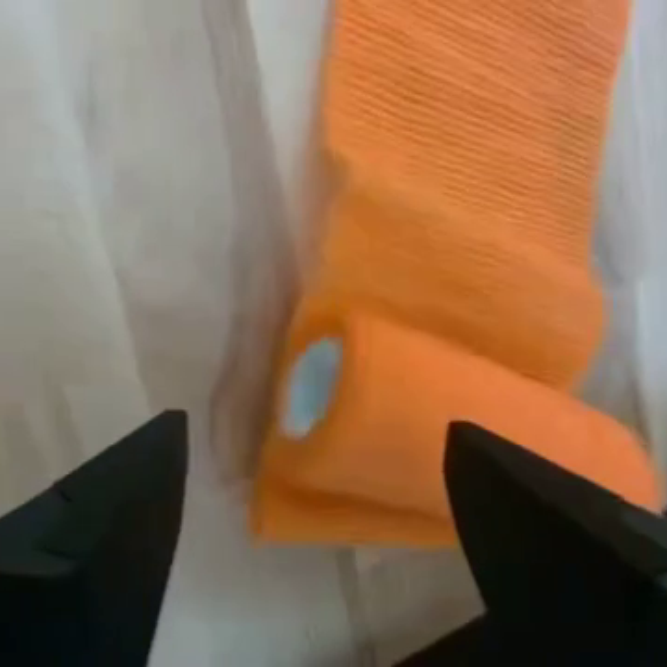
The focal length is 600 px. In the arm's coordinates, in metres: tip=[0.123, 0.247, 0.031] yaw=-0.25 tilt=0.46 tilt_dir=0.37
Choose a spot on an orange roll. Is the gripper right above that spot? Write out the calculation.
Orange roll: pixel (349, 488)
Where the gripper would land: (250, 398)
Gap right in the picture ≈ 0.013 m
Gap up in the picture ≈ -0.015 m
Picture right, in the arm's axes = (cos(yaw), sin(yaw)) = (cos(-0.25), sin(-0.25)) = (0.969, -0.247)
Picture up, in the arm's axes = (-sin(yaw), cos(yaw)) = (0.247, 0.969)
Move = gap right × picture right + gap up × picture up = 0.013 × (0.969, -0.247) + (-0.015) × (0.247, 0.969) = (0.009, -0.018) m
Target = tip + move = (0.123, 0.247) + (0.009, -0.018) = (0.132, 0.229) m
Length of the move = √(0.009² + (-0.018)²) = 0.02012 m
Lined up (within 0.02 m)? 0.02012 ≥ 0.02, so no
